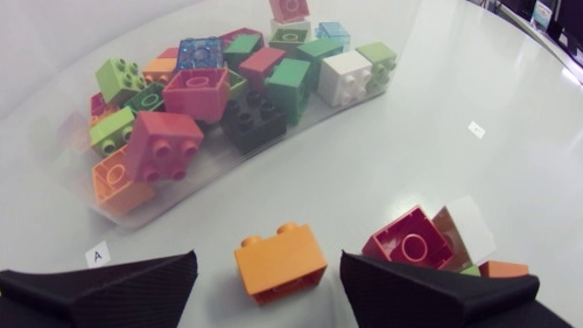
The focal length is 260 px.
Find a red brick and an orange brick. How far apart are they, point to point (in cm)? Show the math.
Red brick: pixel (408, 238), depth ~ 10.5 cm
Orange brick: pixel (279, 262), depth ~ 9.6 cm
Offset in the image plane ~ 5.9 cm
Depth offset = 10.5 - 9.6 = 0.9 cm
Total distance = sqrt(offset in the image plane**2 + depth offset**2) = sqrt(5.9**2 + 0.9**2) = 6.0 cm
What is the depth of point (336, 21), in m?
0.107
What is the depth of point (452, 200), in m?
0.136
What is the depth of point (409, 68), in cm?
21.5
